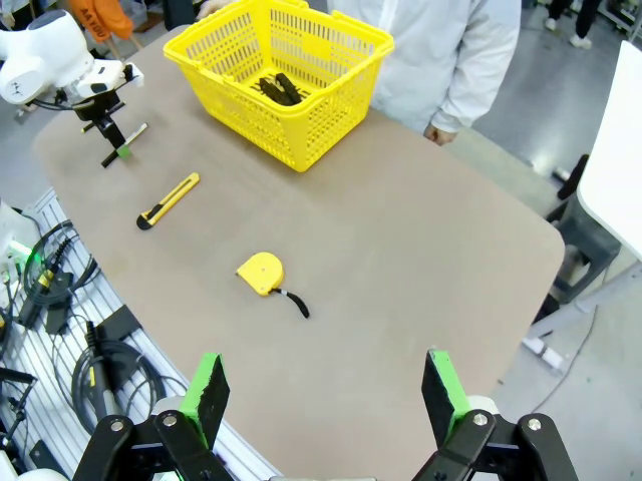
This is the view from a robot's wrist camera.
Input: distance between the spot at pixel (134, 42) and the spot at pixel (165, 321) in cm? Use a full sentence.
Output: Going straight from the spot at pixel (134, 42) to the spot at pixel (165, 321) covers 262.7 centimetres.
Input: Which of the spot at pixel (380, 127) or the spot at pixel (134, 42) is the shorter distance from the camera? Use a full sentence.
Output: The nearer to the camera, of the spot at pixel (380, 127) and the spot at pixel (134, 42), is the spot at pixel (380, 127).
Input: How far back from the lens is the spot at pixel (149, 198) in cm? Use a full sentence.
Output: The camera sees the spot at pixel (149, 198) at a depth of 63.2 centimetres.
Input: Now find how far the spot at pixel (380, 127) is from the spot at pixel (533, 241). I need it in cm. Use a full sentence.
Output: The direct distance between the spot at pixel (533, 241) and the spot at pixel (380, 127) works out to 35.5 centimetres.
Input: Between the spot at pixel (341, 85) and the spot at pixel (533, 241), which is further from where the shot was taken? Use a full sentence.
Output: In this photo, of the spot at pixel (533, 241) and the spot at pixel (341, 85), the more distant one is the spot at pixel (533, 241).
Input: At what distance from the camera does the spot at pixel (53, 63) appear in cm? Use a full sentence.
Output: Measured from the camera, the spot at pixel (53, 63) is 40.7 centimetres away.
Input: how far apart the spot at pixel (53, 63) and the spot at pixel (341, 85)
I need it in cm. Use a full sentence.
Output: The spot at pixel (53, 63) and the spot at pixel (341, 85) are 45.9 centimetres apart.
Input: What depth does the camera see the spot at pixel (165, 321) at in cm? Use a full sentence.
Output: From the viewpoint of this photo, the spot at pixel (165, 321) is 52.8 centimetres away.
